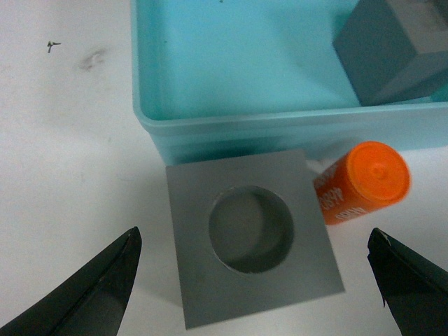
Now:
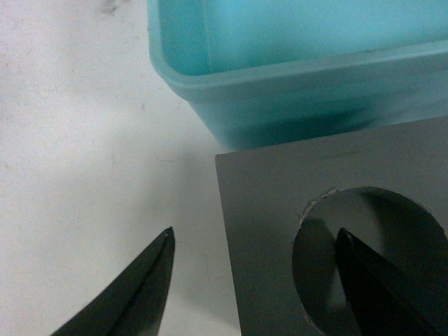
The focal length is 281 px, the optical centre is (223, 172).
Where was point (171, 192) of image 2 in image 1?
[129, 203]
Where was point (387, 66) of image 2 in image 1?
[256, 122]
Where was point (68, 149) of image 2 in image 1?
[44, 168]
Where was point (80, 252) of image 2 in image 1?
[49, 249]
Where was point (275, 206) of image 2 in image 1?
[200, 194]
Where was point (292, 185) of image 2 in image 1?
[210, 183]
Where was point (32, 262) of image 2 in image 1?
[2, 259]
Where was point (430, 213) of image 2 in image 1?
[281, 198]
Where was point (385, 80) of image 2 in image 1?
[259, 130]
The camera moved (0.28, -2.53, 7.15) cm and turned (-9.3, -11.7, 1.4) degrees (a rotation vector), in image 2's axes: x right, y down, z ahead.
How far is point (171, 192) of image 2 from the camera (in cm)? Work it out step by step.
Match in image 1: (129, 203)
Lens distortion: small
Corrected for the turn = (129, 203) rotated by (9.3, 11.7, -1.4) degrees = (190, 158)
Shift in y = 158 - 192 = -34 px
Pixels from centre = 158 - 172 = -14 px
Depth = (focal length * move down - pixels from centre * move ahead) / shift = (281 * (-2.53) - (-14) * 7.15) / (-34) = (-710.93 - (-100.1)) / (-34) = -610.83 / (-34) = 18.0 cm
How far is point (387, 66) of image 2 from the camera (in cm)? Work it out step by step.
Match in image 1: (256, 122)
Lens distortion: small
Corrected for the turn = (256, 122) rotated by (9.3, 11.7, -1.4) degrees = (318, 68)
Shift in x = 318 - 387 = -69 px
Pixels from centre = 318 - 223 = 95 px
Depth = (focal length * move right - pixels from centre * move ahead) / shift = (281 * 0.28 - 95 * 7.15) / (-69) = (78.68 - 679.25) / (-69) = -600.57 / (-69) = 8.7 cm
